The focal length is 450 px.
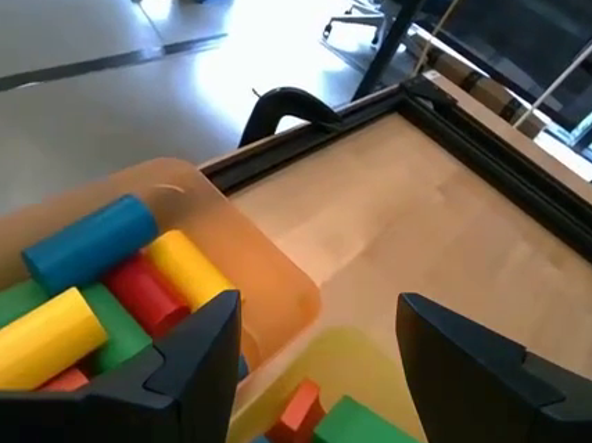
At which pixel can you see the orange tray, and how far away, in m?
[284,281], 0.239 m

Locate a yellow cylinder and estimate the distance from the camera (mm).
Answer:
(21, 338), 175 mm

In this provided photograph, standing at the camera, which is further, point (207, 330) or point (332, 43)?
point (332, 43)

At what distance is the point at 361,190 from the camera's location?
1.367 ft

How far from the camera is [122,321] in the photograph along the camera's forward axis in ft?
0.71

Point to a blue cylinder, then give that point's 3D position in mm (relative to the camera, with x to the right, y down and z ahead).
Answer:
[90, 241], at (-100, 10, 212)

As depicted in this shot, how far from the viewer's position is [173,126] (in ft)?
5.78

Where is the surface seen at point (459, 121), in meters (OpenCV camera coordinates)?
(0.196, -0.121, 0.559)

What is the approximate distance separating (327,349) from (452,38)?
2.92 metres

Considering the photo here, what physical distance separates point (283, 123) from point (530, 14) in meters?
2.73

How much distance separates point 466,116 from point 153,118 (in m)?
1.44

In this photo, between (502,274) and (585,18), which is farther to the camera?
(585,18)

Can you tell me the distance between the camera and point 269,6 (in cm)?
286.2

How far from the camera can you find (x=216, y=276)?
255mm

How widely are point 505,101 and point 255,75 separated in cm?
163.1

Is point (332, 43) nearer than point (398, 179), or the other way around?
point (398, 179)

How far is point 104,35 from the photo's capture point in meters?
2.00

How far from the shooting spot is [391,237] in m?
0.39

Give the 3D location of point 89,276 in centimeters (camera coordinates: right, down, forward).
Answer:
(-10.3, 2.7, 21.5)

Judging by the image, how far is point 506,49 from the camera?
271.5cm
